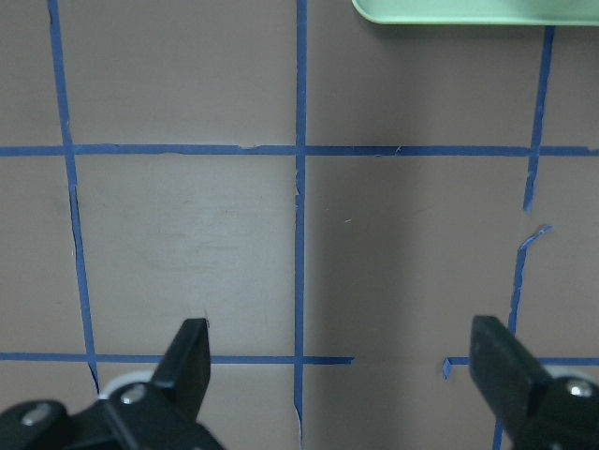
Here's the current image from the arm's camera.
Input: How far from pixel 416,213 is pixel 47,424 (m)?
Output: ~0.404 m
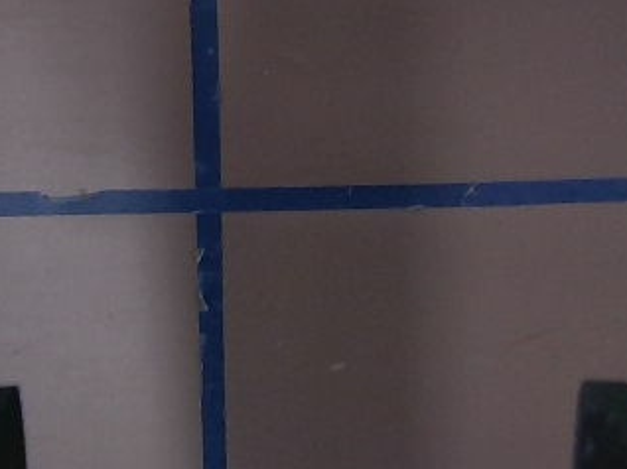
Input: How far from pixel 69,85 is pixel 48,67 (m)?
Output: ~0.009 m
